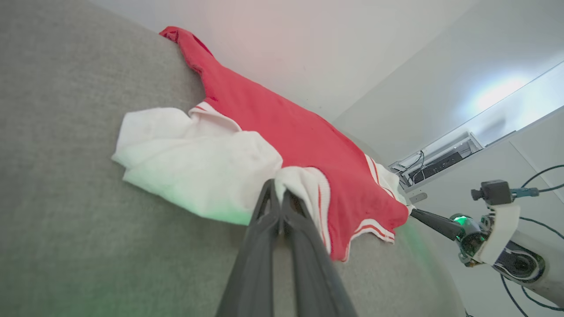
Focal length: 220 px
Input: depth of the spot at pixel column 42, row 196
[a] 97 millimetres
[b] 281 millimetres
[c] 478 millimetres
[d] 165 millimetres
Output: [a] 97 millimetres
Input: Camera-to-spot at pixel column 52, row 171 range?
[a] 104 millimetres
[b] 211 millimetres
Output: [a] 104 millimetres
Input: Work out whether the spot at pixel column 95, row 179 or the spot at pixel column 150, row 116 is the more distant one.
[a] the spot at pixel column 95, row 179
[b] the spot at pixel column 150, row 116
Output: [b] the spot at pixel column 150, row 116
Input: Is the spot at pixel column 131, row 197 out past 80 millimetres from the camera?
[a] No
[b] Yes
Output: [b] Yes
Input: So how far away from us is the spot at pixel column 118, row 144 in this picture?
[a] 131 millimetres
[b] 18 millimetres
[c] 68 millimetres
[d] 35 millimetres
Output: [a] 131 millimetres
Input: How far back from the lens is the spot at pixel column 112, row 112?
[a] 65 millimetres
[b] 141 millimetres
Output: [b] 141 millimetres
